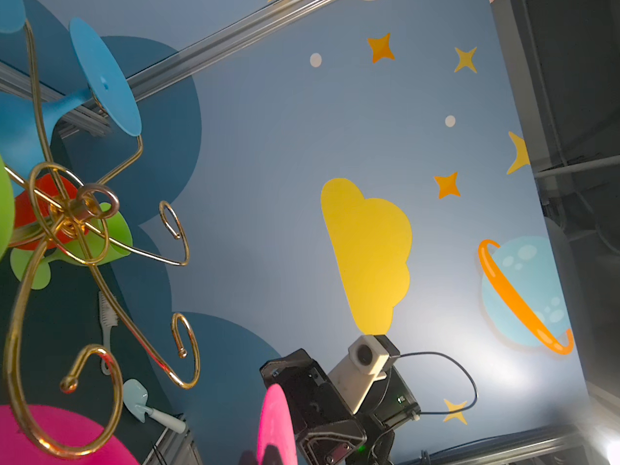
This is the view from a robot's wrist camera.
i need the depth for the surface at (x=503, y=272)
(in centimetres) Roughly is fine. 81cm
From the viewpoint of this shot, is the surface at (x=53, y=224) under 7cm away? no
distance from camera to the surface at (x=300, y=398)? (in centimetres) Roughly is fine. 36cm
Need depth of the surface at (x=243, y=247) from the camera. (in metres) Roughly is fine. 0.77m
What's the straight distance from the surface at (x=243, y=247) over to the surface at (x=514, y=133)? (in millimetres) 625mm
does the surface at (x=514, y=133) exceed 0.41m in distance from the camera yes
